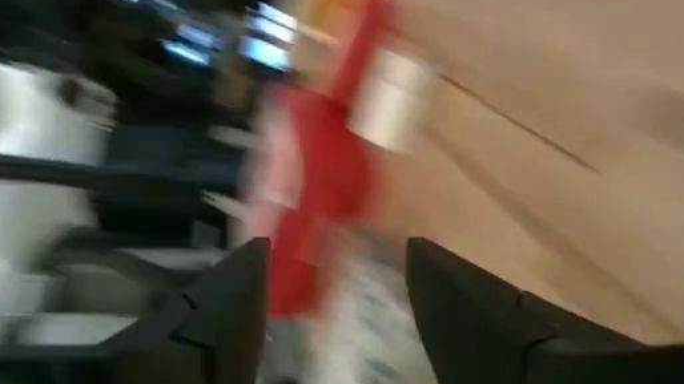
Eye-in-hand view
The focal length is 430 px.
What's the spatial distance between the surface at (430, 201) and the surface at (497, 378), in mm? No need to be exact. Roughly 254 mm in a straight line.
When you look at this photo, can you tell me which of the two, the surface at (666, 206) or the surface at (430, 201), is positioned farther away from the camera that took it? Farther: the surface at (430, 201)
What's the distance from my viewpoint to the surface at (495, 89), in mm? No need to be exact. It's 267 mm away.
I need the actual distance from the surface at (516, 205) to the surface at (200, 199), not the on-screen one. [mm] No need to be exact. Just about 641 mm.
Kindly provide the distance between the surface at (495, 89) and the surface at (666, 206). [mm] No need to be exact. They're about 118 mm apart.
